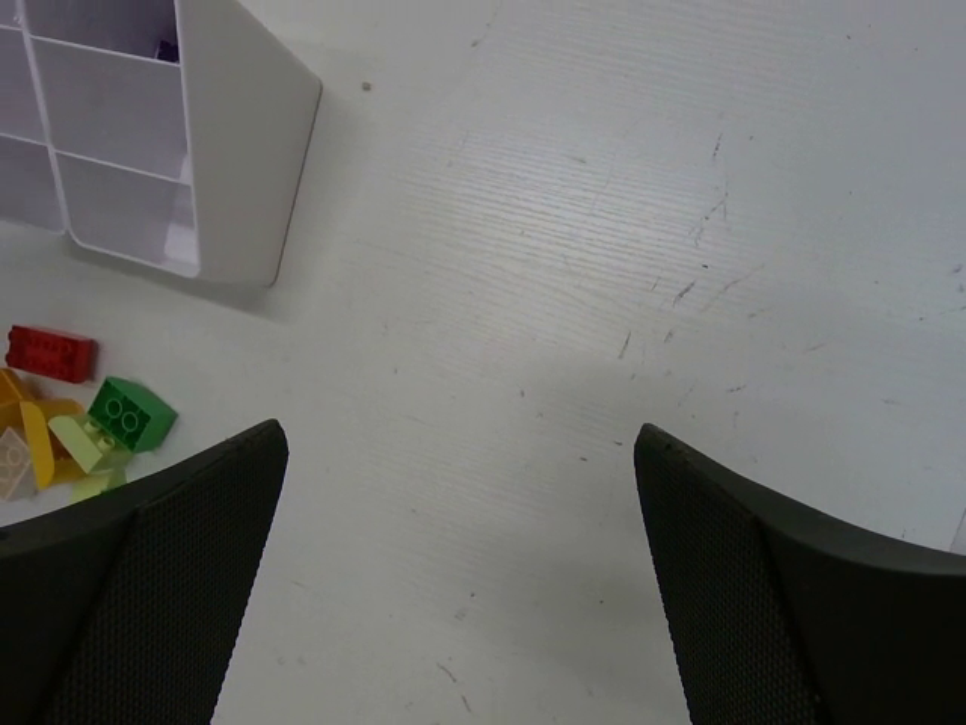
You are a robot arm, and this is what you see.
Would a person facing the camera need to reach to their right to get the red lego at pixel (62, 355)?
yes
Suppose the left side of the image were blacked out. Would the red lego at pixel (62, 355) be hidden?
yes
